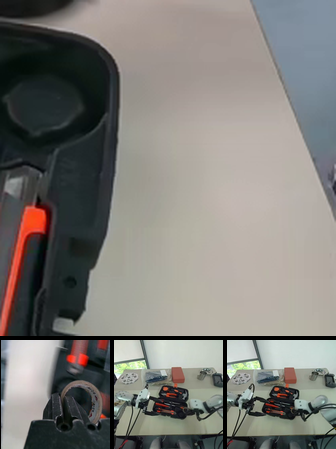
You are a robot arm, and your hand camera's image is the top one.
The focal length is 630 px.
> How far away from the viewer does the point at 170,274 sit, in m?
0.251m, roughly.
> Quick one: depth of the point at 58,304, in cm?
It's 20.9cm away.
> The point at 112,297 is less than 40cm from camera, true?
yes
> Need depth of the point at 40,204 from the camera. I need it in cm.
The camera is 23.9cm from the point at 40,204.
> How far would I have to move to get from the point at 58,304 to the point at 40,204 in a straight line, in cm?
Just about 4.5cm.
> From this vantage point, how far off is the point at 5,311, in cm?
Estimated at 21.0cm.
